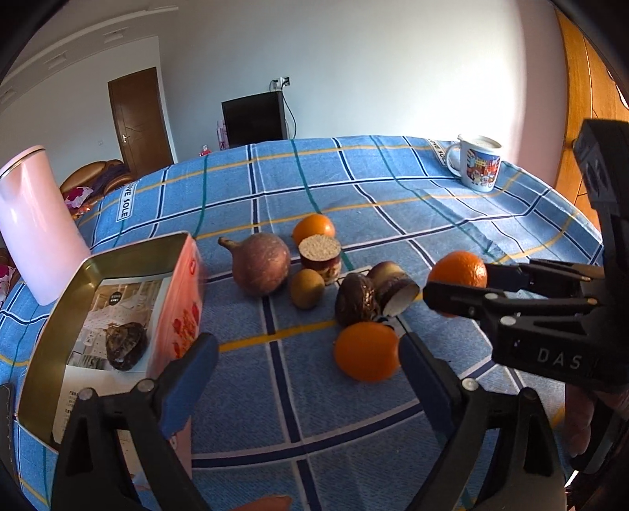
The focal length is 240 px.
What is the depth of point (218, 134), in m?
2.104
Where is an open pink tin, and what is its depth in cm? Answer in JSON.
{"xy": [184, 298], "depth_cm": 15.5}
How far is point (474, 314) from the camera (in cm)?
10.0
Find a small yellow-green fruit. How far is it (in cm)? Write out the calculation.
Location: (307, 287)
Edges: (299, 309), (312, 269)
Span in the image = √((312 − 299)² + (309 − 269)²) = 42 px
True span ≈ 3.1 cm
Distance from the camera = focal length × true span / span in the image = 240 × 3.1 / 42 = 17.7 cm
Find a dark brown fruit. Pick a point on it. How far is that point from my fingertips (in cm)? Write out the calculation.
Where the fingertips would meet: pixel (307, 331), depth ≈ 13.1 cm
Dark brown fruit: pixel (355, 299), depth ≈ 14.4 cm
Ahead = object depth − fingertip depth = 14.4 − 13.1 = 1.3 cm
Right of the fingertips ≈ 3.0 cm
Down from the fingertips ≈ -1.6 cm
Straight-line distance = √(ahead² + right² + down²) = √(1.3² + 3.0² + (-1.6)²) = 3.6 cm
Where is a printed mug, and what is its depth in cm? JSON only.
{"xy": [477, 163], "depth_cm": 32.3}
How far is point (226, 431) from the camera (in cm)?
11.0
